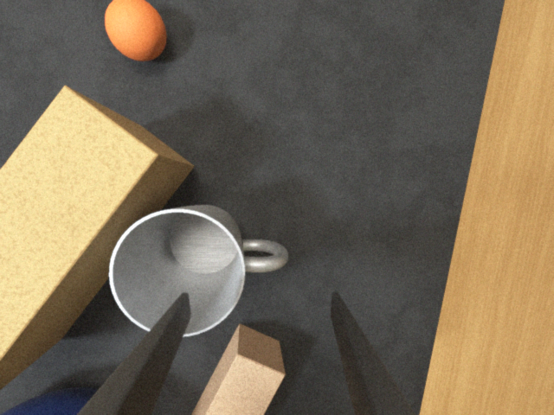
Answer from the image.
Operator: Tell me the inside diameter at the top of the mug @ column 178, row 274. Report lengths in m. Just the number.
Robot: 0.074
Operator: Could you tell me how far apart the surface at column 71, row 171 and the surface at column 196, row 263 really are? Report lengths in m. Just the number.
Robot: 0.135
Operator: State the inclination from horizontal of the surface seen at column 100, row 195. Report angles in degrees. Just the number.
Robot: 0
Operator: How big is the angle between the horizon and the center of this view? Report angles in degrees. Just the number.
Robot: 82
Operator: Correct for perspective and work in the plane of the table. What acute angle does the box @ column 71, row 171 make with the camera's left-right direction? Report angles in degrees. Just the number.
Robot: 52
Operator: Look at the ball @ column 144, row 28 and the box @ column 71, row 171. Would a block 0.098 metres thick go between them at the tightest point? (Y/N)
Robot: N
